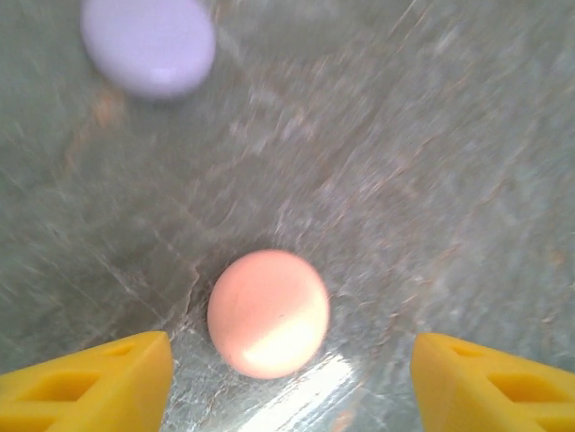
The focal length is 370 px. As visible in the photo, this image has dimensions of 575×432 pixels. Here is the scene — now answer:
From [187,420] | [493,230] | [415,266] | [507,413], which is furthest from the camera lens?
[493,230]

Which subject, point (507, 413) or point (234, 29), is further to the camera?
point (234, 29)

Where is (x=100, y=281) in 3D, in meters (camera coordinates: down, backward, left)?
(0.024, -0.135, 0.068)

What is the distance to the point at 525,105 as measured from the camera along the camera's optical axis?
26.2 centimetres

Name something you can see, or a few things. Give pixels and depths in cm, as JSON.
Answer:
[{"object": "round pink disc", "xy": [269, 313], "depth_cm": 14.2}]

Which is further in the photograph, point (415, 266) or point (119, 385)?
point (415, 266)

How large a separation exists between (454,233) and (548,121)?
137 mm

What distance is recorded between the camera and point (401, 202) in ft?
0.657

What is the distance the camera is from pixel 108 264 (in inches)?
5.38

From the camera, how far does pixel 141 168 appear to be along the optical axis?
14.7cm

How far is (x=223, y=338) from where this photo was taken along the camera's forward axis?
13.4cm

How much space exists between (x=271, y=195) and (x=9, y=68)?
0.109 metres

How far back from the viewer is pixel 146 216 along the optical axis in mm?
145

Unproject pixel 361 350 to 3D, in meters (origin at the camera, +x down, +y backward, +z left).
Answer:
(0.064, -0.177, -0.035)

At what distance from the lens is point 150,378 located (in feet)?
0.263

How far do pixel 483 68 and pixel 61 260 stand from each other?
0.268 meters

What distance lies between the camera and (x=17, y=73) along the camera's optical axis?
13.3 cm

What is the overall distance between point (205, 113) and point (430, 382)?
0.433 feet
